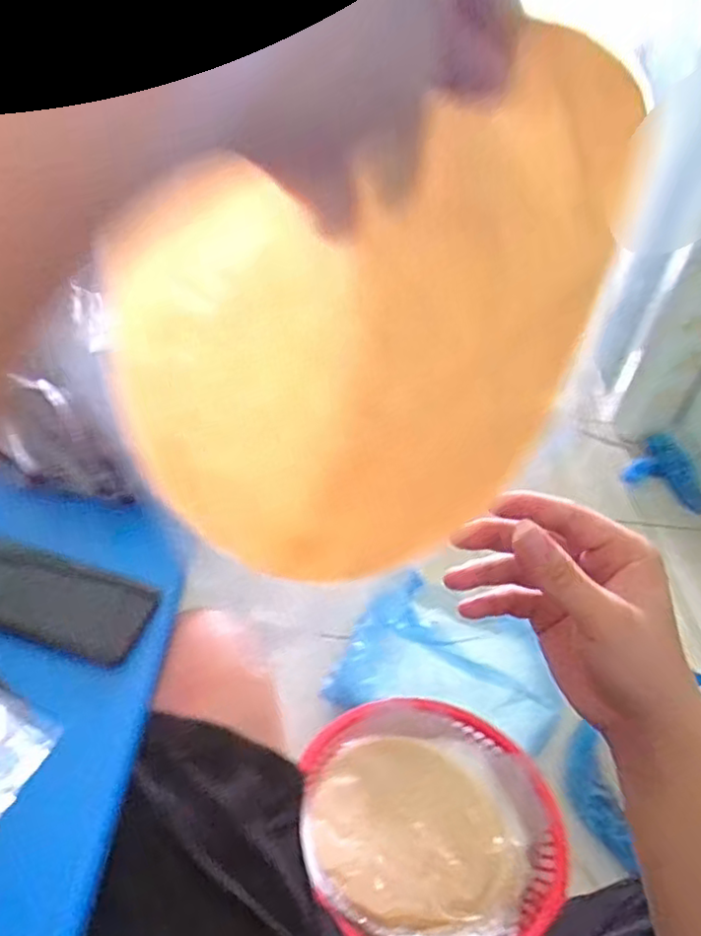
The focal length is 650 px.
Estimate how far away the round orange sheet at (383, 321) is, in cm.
26.1
